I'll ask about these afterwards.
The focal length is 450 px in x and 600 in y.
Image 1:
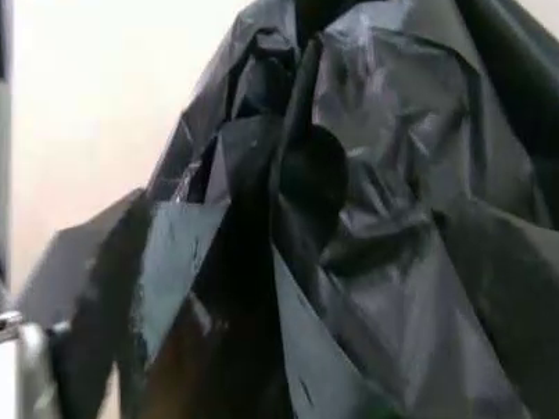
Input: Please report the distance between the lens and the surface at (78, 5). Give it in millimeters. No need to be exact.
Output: 583 millimeters.
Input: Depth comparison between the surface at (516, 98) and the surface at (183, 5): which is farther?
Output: The surface at (183, 5).
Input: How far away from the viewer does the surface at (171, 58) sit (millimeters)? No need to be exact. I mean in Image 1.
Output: 490 millimeters.
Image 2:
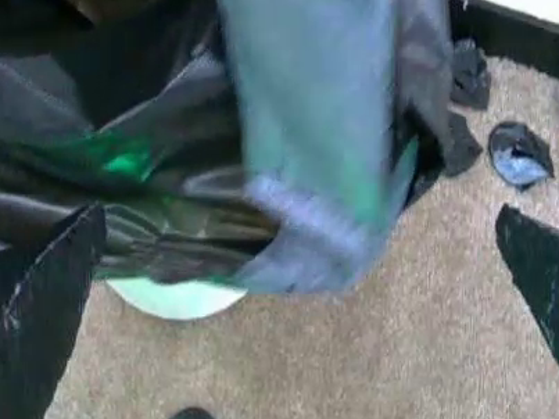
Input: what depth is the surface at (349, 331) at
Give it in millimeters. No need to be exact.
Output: 425 millimeters.
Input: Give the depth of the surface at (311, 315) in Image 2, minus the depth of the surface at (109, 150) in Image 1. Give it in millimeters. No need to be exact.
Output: -126 millimeters.
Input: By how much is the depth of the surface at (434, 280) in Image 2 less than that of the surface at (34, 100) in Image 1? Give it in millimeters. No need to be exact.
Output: 206 millimeters.
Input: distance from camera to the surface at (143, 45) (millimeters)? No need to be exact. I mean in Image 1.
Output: 516 millimeters.
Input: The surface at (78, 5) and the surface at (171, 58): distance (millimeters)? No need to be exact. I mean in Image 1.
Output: 193 millimeters.
